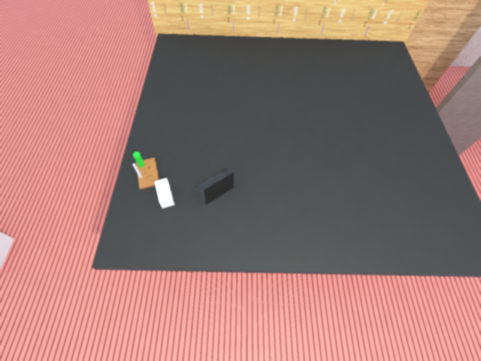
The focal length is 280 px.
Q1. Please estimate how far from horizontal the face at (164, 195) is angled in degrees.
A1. Approximately 0 degrees

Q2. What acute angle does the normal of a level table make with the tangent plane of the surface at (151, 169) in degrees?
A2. Approximately 88 degrees

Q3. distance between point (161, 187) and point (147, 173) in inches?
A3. Approximately 4 inches

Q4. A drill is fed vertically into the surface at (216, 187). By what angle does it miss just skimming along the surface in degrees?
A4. Approximately 1 degree

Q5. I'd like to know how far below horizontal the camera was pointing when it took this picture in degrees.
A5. Approximately 59 degrees

